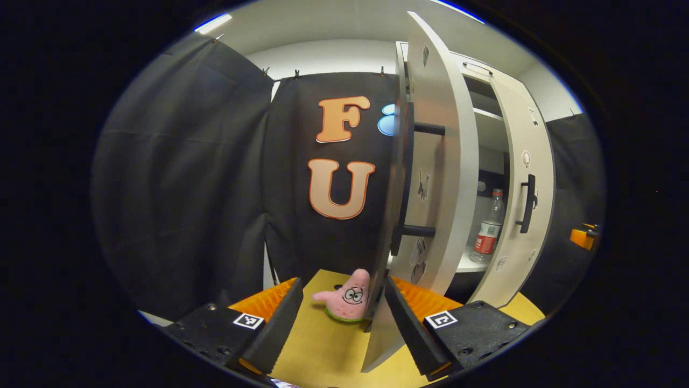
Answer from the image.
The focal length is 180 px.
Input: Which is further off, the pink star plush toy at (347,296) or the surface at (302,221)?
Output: surface at (302,221)
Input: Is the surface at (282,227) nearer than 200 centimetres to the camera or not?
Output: yes
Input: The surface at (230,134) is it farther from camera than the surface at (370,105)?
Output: no
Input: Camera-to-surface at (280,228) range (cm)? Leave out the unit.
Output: 81.7
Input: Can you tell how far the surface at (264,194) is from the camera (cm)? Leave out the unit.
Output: 78.5
